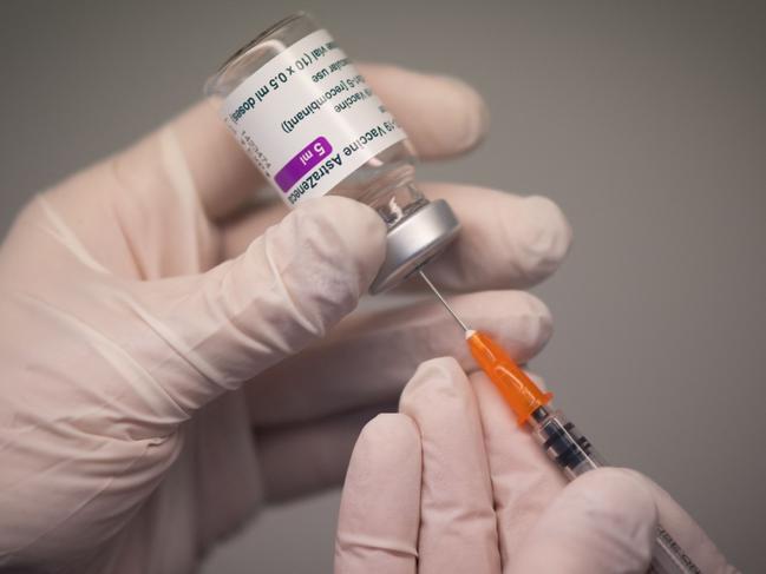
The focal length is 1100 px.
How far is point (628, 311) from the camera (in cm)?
25.1
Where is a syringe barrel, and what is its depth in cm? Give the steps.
Pixel: (564, 442)
Endpoints: (535, 411), (590, 469)
Size in pixels = √((590 − 535)² + (469 − 411)²) = 80 px
Physical size ≈ 1.4 cm
Distance = focal length × physical size / size in pixels = 1100 × 1.4 / 80 = 19.2 cm
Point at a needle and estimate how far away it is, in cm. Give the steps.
Pixel: (444, 302)
Endpoints: (418, 270), (469, 332)
Size in pixels = √((469 − 418)² + (332 − 270)²) = 80 px
Physical size ≈ 1.5 cm
Distance = focal length × physical size / size in pixels = 1100 × 1.5 / 80 = 20.6 cm
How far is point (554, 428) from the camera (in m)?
0.185
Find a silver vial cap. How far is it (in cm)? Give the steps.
Pixel: (416, 243)
Endpoints: (370, 291), (450, 208)
Size in pixels = √((450 − 370)² + (291 − 208)²) = 115 px
Physical size ≈ 2.0 cm
Distance = focal length × physical size / size in pixels = 1100 × 2.0 / 115 = 19.1 cm
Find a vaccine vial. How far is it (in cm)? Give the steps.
Pixel: (328, 138)
Endpoints: (246, 46), (437, 253)
Size in pixels = √((437 − 246)² + (253 − 46)²) = 282 px
Physical size ≈ 4.8 cm
Distance = focal length × physical size / size in pixels = 1100 × 4.8 / 282 = 18.7 cm
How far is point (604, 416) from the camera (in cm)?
24.4
